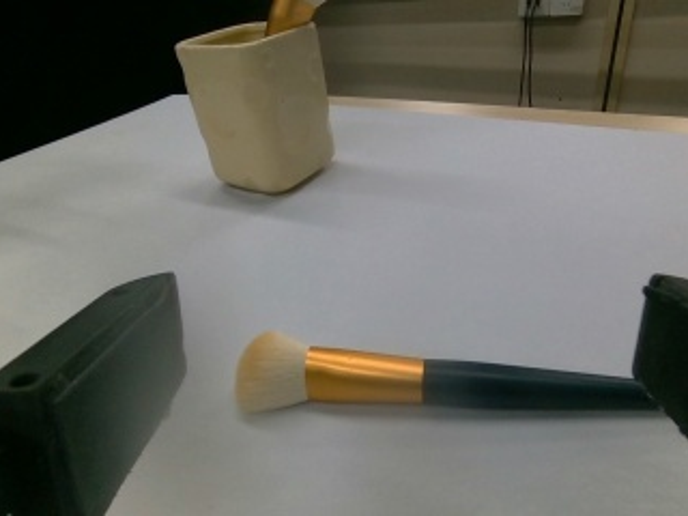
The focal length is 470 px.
(1) What depth would a depth sensor at the camera report for the surface at (506,134) in inches? A rough figure will do. Number only.
Solution: 16
(2) Give me the range from the camera to the surface at (216,314). Report lengths in inches. A rough figure will do. Number only.
Solution: 10
(3) Work out how far the surface at (140,145) is from the camera's viewpoint. Report lengths in inches. A rough figure will do. Number only.
Solution: 20
(4) Depth estimate for the surface at (185,183), please. Report lengths in inches. A rough figure will do. Number only.
Solution: 16
(5) I need the actual distance from the surface at (140,145) to the surface at (185,183), not the on-screen one. Report lengths in inches. A rough figure will do. Number only.
Solution: 6
(6) So how far away from us is the surface at (218,392) in this picture in inches? A rough figure will do. Number only.
Solution: 8
(7) Please tell me the depth of the surface at (671,456) as seen from the camera. Report lengths in inches. A rough figure will do. Number only.
Solution: 6
